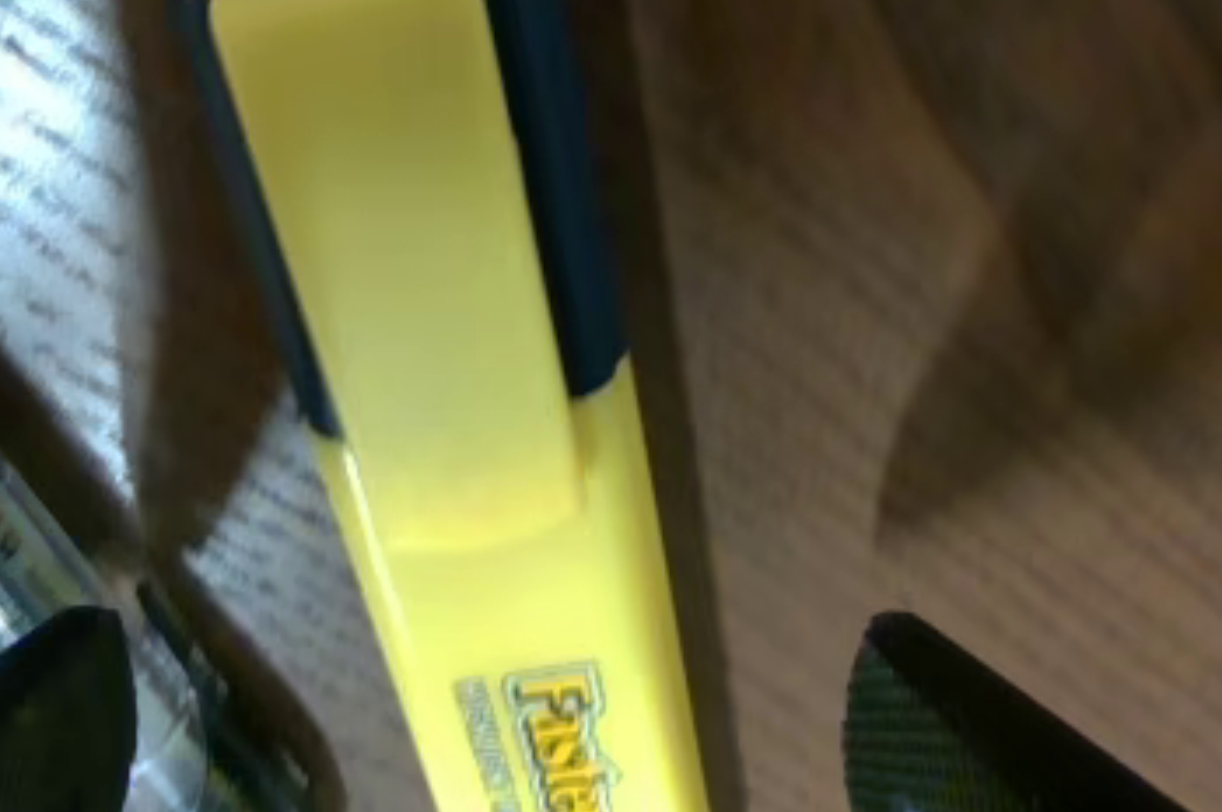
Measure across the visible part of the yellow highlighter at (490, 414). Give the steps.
Actual span ~ 2.3 cm
Endpoints: (317, 450), (632, 385)
Apparent span = sqrt((632 - 317)**2 + (450 - 385)**2) = 322 px
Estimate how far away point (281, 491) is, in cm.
10.0
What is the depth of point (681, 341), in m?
0.094
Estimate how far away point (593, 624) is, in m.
0.091
